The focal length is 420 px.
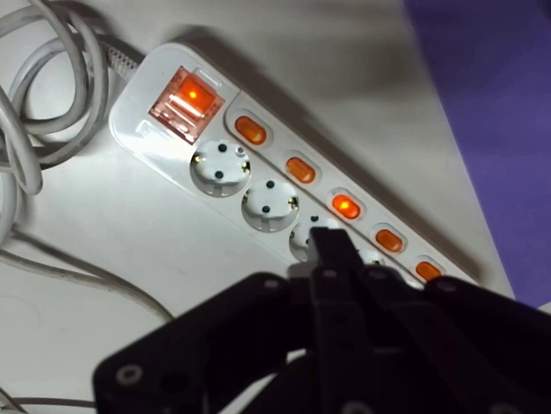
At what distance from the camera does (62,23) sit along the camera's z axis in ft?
0.788

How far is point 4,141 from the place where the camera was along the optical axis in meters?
0.284

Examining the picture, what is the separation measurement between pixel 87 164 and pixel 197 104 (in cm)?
10.6

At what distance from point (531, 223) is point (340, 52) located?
0.212m

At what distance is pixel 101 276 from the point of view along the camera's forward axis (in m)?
0.337

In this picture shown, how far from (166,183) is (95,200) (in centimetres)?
5.6

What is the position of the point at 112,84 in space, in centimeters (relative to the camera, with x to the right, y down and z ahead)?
(-10.6, -8.0, 27.0)

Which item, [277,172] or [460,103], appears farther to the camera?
[460,103]

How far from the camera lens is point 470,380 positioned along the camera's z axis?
7.9 cm

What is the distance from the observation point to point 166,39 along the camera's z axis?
0.896 feet

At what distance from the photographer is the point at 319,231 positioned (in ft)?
0.542

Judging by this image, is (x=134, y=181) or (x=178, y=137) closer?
(x=178, y=137)

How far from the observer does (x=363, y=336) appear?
0.305 feet

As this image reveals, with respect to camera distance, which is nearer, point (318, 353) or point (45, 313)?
point (318, 353)

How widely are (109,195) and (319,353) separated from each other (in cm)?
26.4

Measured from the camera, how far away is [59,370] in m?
0.367

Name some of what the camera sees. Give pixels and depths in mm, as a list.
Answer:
- large lit orange switch [186, 103]: 253 mm

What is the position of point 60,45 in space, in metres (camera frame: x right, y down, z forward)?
(-0.136, -0.103, 0.261)
